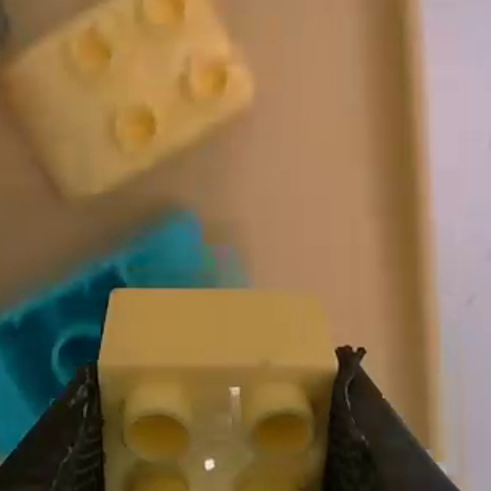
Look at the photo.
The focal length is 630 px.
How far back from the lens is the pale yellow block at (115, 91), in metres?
Close to 0.128 m.
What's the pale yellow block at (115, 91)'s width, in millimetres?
My estimate is 46 mm.
